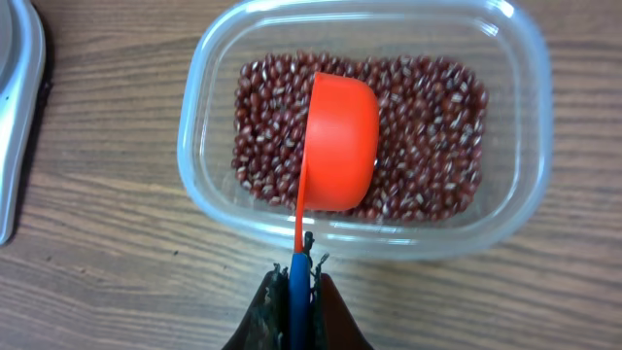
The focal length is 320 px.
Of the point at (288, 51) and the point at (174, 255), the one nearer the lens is the point at (288, 51).
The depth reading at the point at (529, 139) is 12.5 centimeters.
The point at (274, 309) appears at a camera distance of 6.8 centimeters.
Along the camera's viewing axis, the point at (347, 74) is 18.1 centimeters out.
